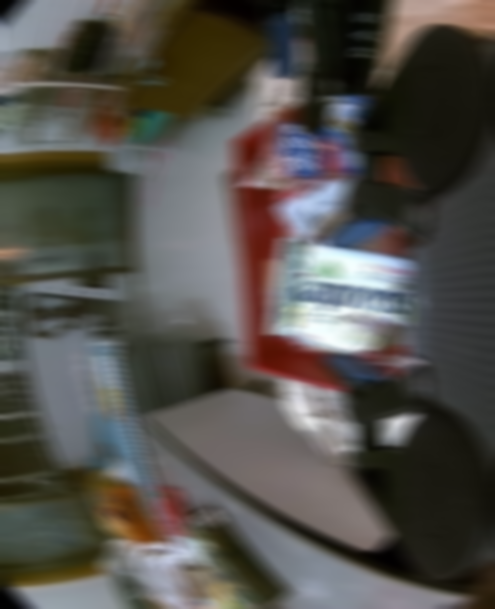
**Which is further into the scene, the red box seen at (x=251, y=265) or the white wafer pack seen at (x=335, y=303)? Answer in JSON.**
{"result": "red box"}

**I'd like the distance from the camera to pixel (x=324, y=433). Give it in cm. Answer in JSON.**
{"result_cm": 33.2}

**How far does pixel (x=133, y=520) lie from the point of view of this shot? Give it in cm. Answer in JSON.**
{"result_cm": 69.6}

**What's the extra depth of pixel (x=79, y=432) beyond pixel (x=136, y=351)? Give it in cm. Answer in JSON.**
{"result_cm": 156.0}

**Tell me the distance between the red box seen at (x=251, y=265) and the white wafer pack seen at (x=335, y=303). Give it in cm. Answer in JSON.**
{"result_cm": 19.4}

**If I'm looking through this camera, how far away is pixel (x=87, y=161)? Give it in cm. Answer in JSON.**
{"result_cm": 135.6}

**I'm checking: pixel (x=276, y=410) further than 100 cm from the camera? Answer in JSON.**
{"result": false}

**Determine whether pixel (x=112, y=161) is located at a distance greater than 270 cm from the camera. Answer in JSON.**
{"result": false}

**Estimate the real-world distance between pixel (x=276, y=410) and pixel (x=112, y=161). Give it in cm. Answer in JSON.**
{"result_cm": 153.9}

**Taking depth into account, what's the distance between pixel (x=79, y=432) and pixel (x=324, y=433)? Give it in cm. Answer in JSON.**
{"result_cm": 306.1}

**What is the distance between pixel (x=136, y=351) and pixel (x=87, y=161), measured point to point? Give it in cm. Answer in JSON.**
{"result_cm": 140.8}

